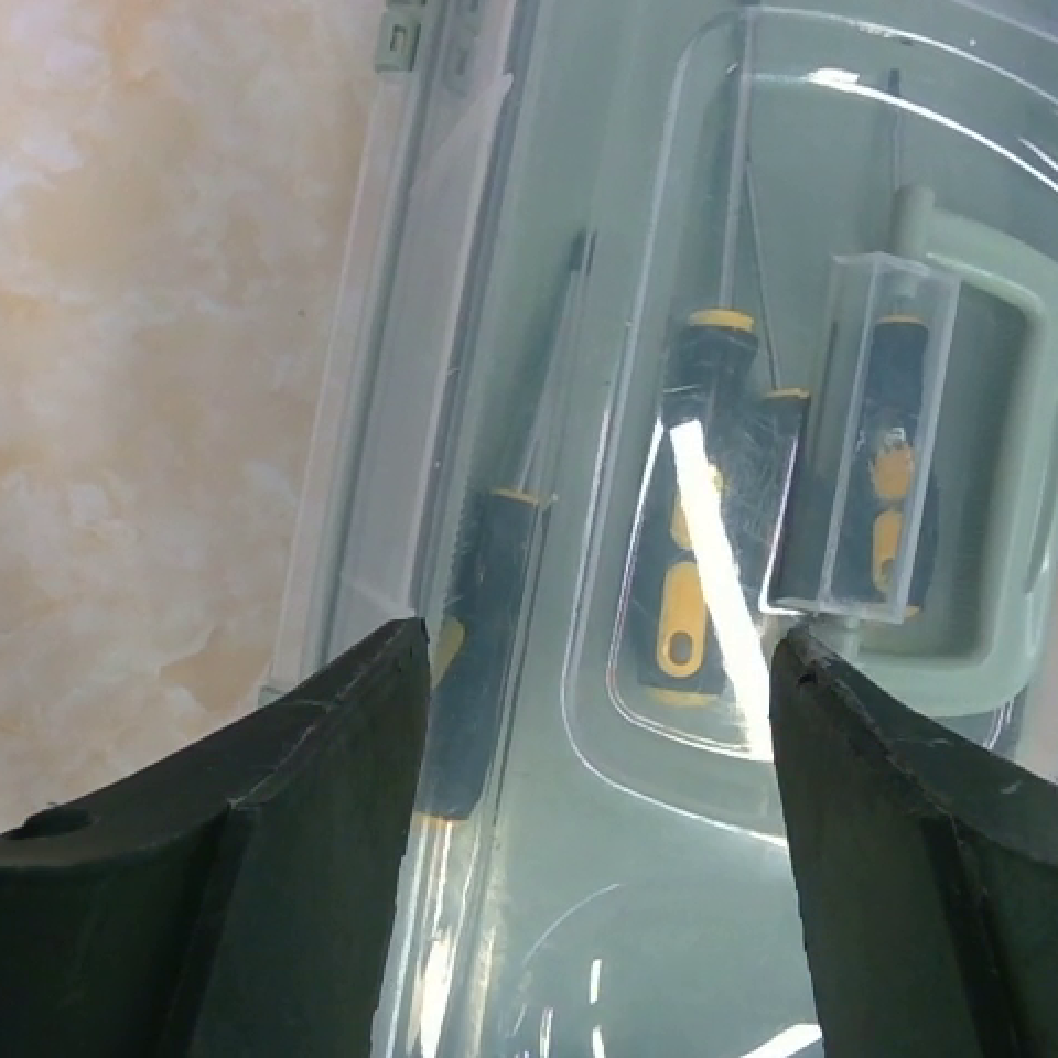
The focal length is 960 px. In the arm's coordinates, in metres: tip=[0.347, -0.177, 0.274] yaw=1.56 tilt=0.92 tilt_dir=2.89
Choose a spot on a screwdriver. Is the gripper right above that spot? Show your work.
Screwdriver: at (494, 563)
Where the gripper would land: (497, 617)
Gap right in the image ≈ 0.000 m
Gap up in the image ≈ 0.013 m
Image right, in the arm's axes = (cos(yaw), sin(yaw)) = (cos(1.56), sin(1.56)) = (0.011, 1.000)
Image up, in the arm's axes = (-sin(yaw), cos(yaw)) = (-1.000, 0.011)
Move = gap right * image right + gap up * image up = 0.000 * (0.011, 1.000) + 0.013 * (-1.000, 0.011) = (-0.013, 0.000) m
Target = tip + move = (0.347, -0.177) + (-0.013, 0.000) = (0.334, -0.177) m
Length of the move = sqrt((-0.013)^2 + 0.000^2) = 0.013 m
Lined up (within 0.02 m)? 0.013 < 0.02, so yes
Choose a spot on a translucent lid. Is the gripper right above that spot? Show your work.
Translucent lid: at (765, 369)
Where the gripper would land: (497, 617)
Gap right in the image ≈ 0.063 m
Gap up in the image ≈ 0.060 m
Image right, in the arm's axes = (cos(yaw), sin(yaw)) = (cos(1.56), sin(1.56)) = (0.011, 1.000)
Image up, in the arm's axes = (-sin(yaw), cos(yaw)) = (-1.000, 0.011)
Move = gap right * image right + gap up * image up = 0.063 * (0.011, 1.000) + 0.060 * (-1.000, 0.011) = (-0.059, 0.064) m
Target = tip + move = (0.347, -0.177) + (-0.059, 0.064) = (0.288, -0.113) m
Length of the move = sqrt((-0.059)^2 + 0.064^2) = 0.087 m
Lined up (within 0.02 m)? 0.087 >= 0.02, so no
